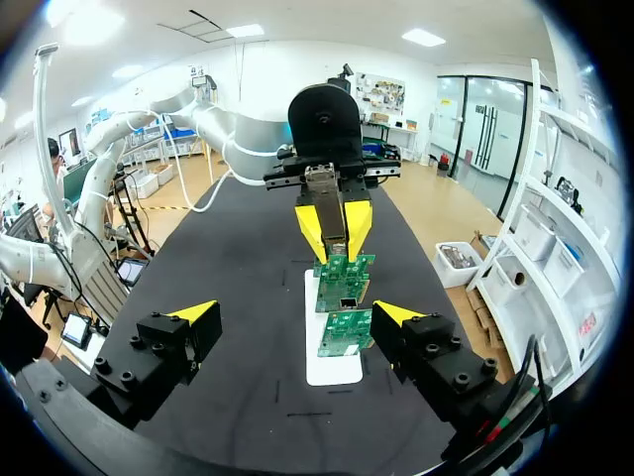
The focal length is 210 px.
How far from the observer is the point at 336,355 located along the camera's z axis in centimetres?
24.1

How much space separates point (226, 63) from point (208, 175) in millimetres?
2346

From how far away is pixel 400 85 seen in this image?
3141mm

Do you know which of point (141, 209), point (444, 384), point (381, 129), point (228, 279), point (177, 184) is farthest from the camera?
point (381, 129)

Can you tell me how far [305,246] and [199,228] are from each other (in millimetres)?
298

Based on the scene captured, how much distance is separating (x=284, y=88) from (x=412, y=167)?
9.494ft

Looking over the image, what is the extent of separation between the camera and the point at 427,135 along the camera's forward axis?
367.2 cm

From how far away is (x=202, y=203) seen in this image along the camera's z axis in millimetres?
649

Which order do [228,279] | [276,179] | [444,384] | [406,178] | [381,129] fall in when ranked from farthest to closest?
[381,129] → [406,178] → [228,279] → [276,179] → [444,384]

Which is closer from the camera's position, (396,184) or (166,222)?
(166,222)

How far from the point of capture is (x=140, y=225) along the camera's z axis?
1.293m

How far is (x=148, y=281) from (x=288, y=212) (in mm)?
419

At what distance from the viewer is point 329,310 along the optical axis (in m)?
0.302

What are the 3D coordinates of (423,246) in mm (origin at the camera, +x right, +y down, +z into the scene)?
(1077, 133, 1674)

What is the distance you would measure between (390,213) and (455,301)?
3.647 ft

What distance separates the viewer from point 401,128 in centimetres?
359.4

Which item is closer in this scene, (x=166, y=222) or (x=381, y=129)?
(x=166, y=222)

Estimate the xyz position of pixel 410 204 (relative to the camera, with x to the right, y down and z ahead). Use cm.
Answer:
(129.6, -32.8, 230.9)

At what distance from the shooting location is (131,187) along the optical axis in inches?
87.90

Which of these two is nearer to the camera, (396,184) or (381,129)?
(396,184)

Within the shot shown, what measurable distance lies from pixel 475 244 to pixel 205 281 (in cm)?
186.6

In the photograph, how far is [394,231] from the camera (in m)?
0.534

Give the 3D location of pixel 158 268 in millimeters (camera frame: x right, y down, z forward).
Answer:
(-334, 84, 394)
